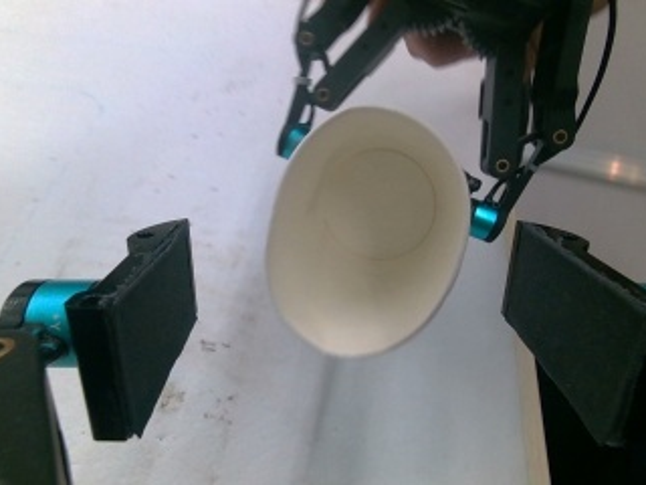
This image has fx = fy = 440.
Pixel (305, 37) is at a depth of 174 mm.
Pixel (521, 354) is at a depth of 239 mm.
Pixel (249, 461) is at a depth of 200 mm.
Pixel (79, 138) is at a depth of 317 mm.
